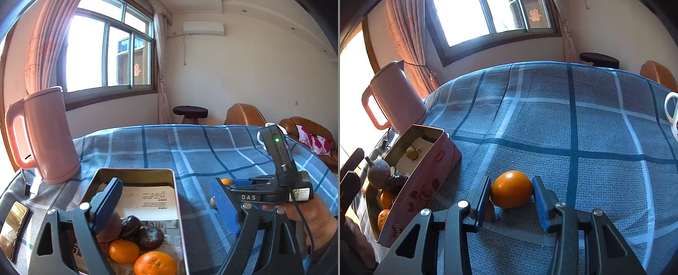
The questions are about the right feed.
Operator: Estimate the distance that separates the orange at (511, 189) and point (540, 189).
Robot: ~0.023 metres.
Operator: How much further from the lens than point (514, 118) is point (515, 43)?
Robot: ~0.896 metres.
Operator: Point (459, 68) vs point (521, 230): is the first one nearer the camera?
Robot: No.
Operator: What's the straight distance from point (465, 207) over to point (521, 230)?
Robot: ~0.062 metres.
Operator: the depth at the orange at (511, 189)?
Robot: ~0.102 metres.
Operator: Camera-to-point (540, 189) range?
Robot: ~0.096 metres.
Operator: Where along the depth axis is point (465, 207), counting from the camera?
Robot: ~0.072 metres.
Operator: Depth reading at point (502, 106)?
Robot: ~0.231 metres.
